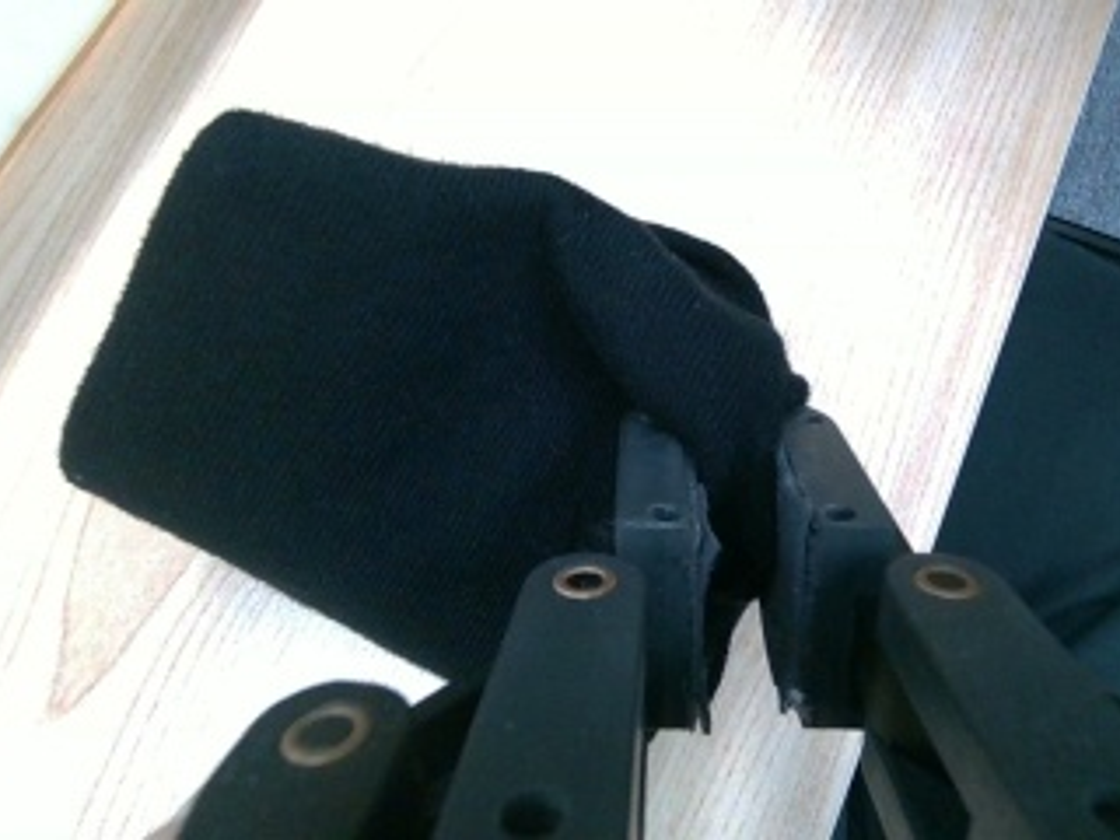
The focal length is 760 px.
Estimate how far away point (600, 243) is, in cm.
8.7
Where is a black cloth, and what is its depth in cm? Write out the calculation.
Pixel: (376, 369)
Edges: (356, 631), (557, 180)
Apparent size = √((557 - 356)² + (631 - 180)²) = 494 px
Actual size ≈ 5.8 cm
Depth = focal length × actual size / apparent size = 760 × 5.8 / 494 = 8.9 cm
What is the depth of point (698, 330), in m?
0.088
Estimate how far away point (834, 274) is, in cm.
14.5
